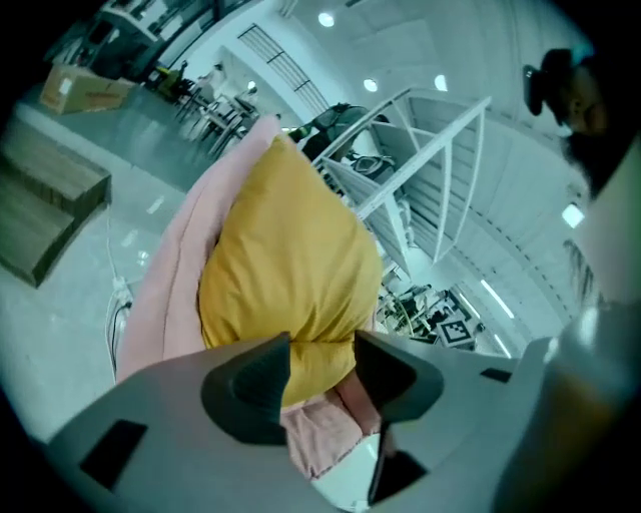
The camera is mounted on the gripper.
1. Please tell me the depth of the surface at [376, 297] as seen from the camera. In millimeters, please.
around 455 mm
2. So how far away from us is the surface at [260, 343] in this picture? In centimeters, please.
around 7.2 cm
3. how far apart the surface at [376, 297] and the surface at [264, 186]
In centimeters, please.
around 43.1 cm
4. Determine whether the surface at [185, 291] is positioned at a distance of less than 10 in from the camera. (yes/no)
yes
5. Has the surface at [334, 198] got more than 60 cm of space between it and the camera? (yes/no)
no
